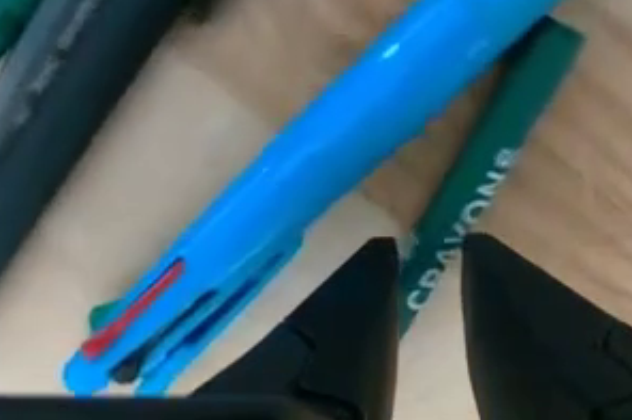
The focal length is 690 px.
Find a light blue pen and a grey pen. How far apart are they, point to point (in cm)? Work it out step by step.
Light blue pen: at (428, 79), depth ≈ 9.7 cm
Grey pen: at (67, 37), depth ≈ 11.1 cm
Offset in the image plane ≈ 5.8 cm
Depth offset = 11.1 - 9.7 = 1.4 cm
Total distance = √(offset in the image plane² + depth offset²) = √(5.8² + 1.4²) = 6.0 cm
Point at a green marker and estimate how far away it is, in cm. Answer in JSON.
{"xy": [490, 175], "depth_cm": 10.9}
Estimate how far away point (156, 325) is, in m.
0.114
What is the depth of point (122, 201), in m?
0.122
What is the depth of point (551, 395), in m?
0.066
